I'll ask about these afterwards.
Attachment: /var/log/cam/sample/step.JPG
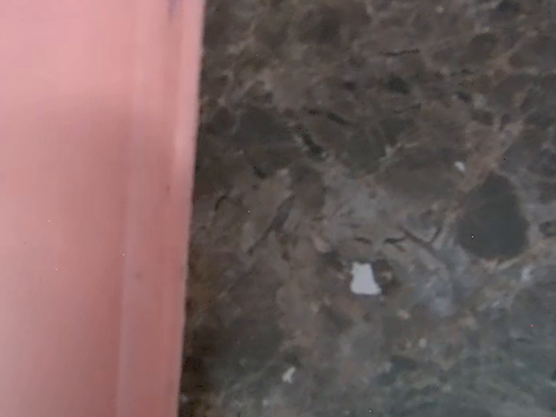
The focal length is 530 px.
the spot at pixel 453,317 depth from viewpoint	13cm.
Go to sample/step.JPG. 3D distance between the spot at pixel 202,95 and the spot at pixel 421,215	5cm.
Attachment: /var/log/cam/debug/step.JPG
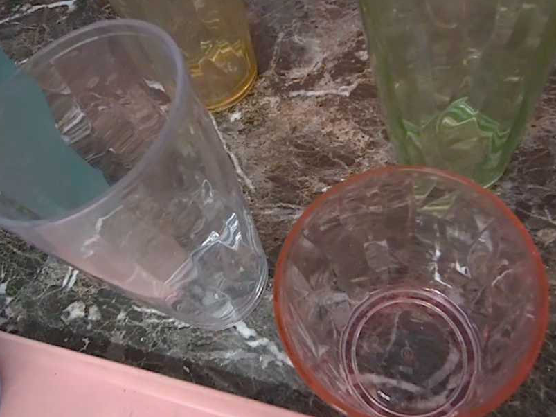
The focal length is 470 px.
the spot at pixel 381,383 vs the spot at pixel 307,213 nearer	The spot at pixel 307,213.
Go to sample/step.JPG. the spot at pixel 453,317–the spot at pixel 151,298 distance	7cm.
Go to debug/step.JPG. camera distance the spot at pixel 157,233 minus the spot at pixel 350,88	-16cm.
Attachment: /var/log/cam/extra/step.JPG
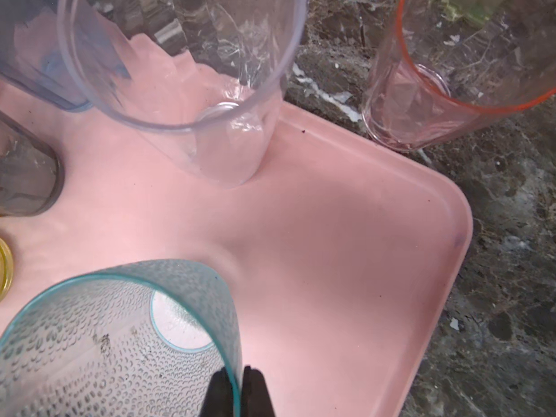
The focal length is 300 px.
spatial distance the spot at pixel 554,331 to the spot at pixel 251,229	22cm.
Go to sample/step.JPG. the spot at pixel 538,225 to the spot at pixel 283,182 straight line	6cm.
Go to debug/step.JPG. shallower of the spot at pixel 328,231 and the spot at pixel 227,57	The spot at pixel 328,231.
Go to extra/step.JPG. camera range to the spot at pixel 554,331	24cm.
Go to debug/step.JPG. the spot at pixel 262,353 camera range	24cm.
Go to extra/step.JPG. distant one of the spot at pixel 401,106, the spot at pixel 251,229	The spot at pixel 251,229.
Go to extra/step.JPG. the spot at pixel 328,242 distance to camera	23cm.
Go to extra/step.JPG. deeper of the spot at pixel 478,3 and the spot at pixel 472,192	The spot at pixel 472,192.
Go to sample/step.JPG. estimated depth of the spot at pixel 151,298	10cm.
